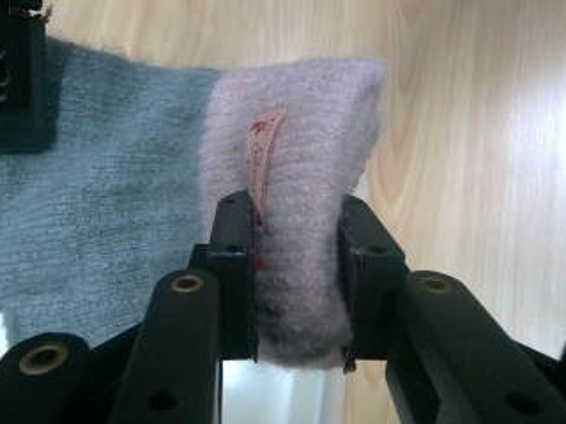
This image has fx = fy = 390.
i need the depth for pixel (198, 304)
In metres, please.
0.063 metres

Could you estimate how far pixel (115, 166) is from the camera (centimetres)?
13.1 centimetres

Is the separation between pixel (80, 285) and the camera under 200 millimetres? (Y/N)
Y

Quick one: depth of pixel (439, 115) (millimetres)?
294 millimetres

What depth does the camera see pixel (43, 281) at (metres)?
0.116 metres

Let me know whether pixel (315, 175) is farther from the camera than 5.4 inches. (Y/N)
N

